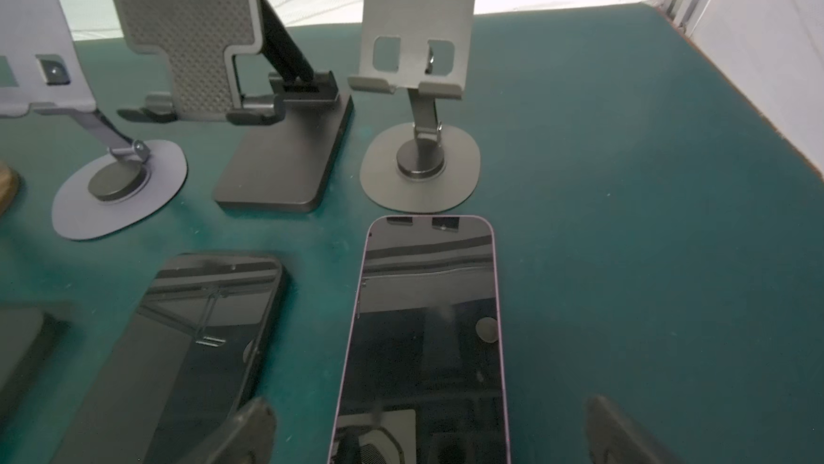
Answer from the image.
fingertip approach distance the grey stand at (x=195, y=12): 11 centimetres
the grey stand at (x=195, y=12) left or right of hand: left
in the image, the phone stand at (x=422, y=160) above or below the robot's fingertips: above
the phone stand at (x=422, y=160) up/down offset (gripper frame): up: 3 centimetres
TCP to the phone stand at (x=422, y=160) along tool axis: 16 centimetres
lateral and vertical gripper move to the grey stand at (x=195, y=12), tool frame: left: 10 centimetres; up: 11 centimetres
